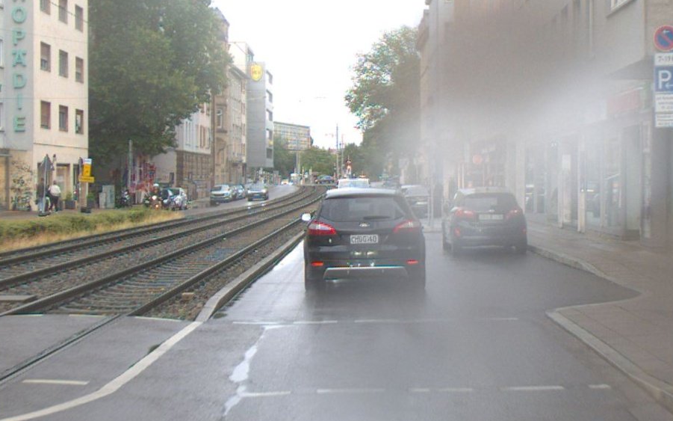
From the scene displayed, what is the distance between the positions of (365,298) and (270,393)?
7537 mm

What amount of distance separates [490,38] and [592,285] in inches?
1558

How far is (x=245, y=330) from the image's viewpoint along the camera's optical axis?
12.7m

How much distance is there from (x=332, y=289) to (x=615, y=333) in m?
6.58

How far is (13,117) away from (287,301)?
183ft

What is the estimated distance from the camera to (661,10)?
20176mm

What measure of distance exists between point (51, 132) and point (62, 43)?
5.99 meters

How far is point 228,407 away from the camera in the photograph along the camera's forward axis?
8.39 metres

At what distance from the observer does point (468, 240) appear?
26.9 meters

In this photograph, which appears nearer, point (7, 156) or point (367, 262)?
point (367, 262)

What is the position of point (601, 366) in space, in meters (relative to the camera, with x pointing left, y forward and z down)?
(-2.17, 9.82, 1.21)

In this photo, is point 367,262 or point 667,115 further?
point 667,115

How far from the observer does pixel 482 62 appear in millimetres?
58778

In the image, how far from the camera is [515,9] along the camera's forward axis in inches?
1955

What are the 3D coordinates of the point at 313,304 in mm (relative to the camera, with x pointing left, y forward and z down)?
(282, 15066, 1116)

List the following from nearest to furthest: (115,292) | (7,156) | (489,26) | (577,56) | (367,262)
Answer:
(367,262), (115,292), (577,56), (489,26), (7,156)

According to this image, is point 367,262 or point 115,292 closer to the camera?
point 367,262

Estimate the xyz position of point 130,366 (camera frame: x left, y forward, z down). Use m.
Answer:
(1.70, 10.10, 1.23)

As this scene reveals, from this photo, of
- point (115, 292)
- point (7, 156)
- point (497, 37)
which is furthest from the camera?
point (7, 156)

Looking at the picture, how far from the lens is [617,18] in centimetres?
2293

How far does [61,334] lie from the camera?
39.6 ft

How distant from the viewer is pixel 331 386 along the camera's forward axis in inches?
356

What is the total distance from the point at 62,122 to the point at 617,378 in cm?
6820
